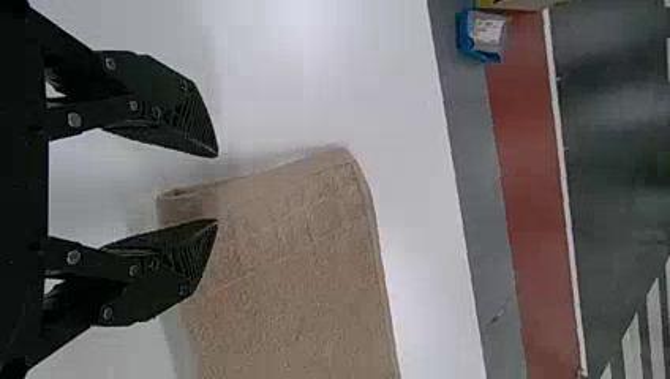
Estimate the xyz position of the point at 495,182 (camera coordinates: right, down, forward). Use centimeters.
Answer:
(91.5, -3.3, 194.8)

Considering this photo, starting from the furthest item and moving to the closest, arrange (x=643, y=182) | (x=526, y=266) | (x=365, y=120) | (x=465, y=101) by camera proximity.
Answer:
(x=643, y=182), (x=526, y=266), (x=465, y=101), (x=365, y=120)

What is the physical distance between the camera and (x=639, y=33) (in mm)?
3780

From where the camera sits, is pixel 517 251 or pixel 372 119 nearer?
pixel 372 119

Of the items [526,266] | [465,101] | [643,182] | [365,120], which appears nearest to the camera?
[365,120]

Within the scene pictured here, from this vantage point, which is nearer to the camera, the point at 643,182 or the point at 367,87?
the point at 367,87

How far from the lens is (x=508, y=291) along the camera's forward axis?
6.685 ft

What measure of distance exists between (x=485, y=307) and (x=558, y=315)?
1053 mm

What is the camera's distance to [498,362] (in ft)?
6.460

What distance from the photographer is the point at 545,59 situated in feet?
7.736

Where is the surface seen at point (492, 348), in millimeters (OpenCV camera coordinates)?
(892, 912, 1929)

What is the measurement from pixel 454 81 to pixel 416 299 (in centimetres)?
158.8

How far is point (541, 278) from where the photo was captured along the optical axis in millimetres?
2318

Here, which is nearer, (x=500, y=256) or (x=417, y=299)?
(x=417, y=299)

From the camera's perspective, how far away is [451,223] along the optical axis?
1.289 feet

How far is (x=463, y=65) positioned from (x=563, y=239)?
1.663m

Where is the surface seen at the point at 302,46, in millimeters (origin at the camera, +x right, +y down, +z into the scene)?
(-27, -118, 285)

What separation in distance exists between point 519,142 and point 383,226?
2122 millimetres

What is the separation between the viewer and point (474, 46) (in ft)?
5.590

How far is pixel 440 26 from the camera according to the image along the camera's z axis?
164.3 cm

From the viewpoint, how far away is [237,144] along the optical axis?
257 millimetres

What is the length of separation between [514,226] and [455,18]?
1255 millimetres

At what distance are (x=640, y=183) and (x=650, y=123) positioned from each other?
84.0 centimetres
